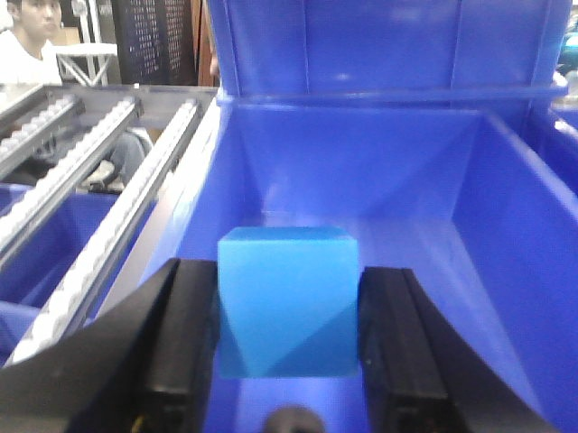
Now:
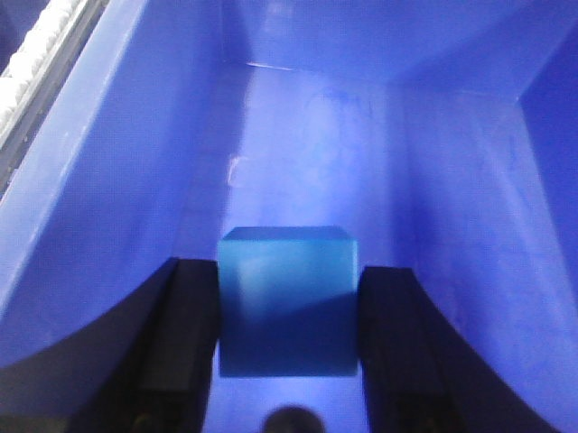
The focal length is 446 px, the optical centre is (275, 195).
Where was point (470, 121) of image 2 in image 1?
[418, 234]
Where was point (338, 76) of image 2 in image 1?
[323, 214]
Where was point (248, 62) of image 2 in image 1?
[261, 210]
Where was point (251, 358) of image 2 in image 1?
moved
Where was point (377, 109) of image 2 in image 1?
[353, 232]
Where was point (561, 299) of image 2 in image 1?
[498, 338]
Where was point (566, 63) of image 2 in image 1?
[469, 189]
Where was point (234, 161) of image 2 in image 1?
hidden
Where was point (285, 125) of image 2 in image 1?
hidden
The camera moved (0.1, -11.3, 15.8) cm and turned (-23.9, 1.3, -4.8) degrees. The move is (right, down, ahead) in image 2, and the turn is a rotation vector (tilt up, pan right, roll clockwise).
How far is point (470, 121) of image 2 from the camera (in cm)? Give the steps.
Match in image 1: (418, 234)
Lens distortion: small
Corrected for the turn = (418, 234) rotated by (23.9, -1.3, 4.8) degrees = (417, 55)
Shift in y = 55 - 121 = -66 px
Pixels from centre = 55 - 195 = -140 px
Depth = (focal length · move down - pixels from centre · move ahead) / shift = (446 · (-11.3) - (-140) · 15.8) / (-66) = (-5039.8 - (-2212)) / (-66) = -2827.8 / (-66) = 42.8 cm
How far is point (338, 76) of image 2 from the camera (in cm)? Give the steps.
Match in image 1: (323, 214)
Lens distortion: small
Corrected for the turn = (323, 214) rotated by (23.9, -1.3, 4.8) degrees = (322, 24)
Shift in y = 24 - 76 = -52 px
Pixels from centre = 24 - 195 = -171 px
Depth = (focal length · move down - pixels from centre · move ahead) / shift = (446 · (-11.3) - (-171) · 15.8) / (-52) = (-5039.8 - (-2701.8)) / (-52) = -2338 / (-52) = 45.0 cm
